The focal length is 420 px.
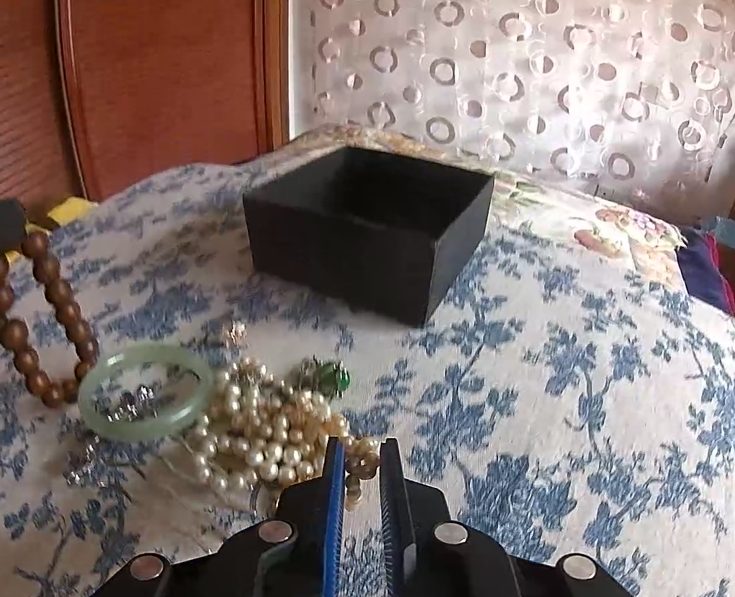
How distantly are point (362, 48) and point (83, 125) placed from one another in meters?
1.64

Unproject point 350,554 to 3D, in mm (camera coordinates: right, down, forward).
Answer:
(-6, 95, 134)

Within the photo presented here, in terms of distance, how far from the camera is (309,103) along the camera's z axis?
2.23 m

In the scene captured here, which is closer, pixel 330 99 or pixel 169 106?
pixel 169 106

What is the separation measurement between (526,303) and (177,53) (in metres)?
1.13

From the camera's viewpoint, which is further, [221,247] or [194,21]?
[194,21]

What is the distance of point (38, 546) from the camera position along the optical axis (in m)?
0.12

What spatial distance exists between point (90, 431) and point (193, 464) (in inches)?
2.57

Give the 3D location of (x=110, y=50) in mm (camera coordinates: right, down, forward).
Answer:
(-594, -614, 713)

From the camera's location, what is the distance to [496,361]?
217 millimetres

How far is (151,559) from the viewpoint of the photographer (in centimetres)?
6.0

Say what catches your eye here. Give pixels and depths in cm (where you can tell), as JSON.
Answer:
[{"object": "pale green jade bangle", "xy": [147, 393]}, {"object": "green pendant", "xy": [328, 375], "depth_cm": 19.5}, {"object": "blue floral bedspread", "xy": [599, 434], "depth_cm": 17.8}, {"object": "bracelet", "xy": [40, 327]}]

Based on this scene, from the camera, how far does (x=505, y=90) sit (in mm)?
1779

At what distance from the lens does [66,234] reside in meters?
0.34

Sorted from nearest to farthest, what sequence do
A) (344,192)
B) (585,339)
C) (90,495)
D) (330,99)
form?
(90,495), (585,339), (344,192), (330,99)

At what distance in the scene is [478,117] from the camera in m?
1.92

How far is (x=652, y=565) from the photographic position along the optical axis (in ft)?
0.39

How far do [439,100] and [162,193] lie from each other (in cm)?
187.9
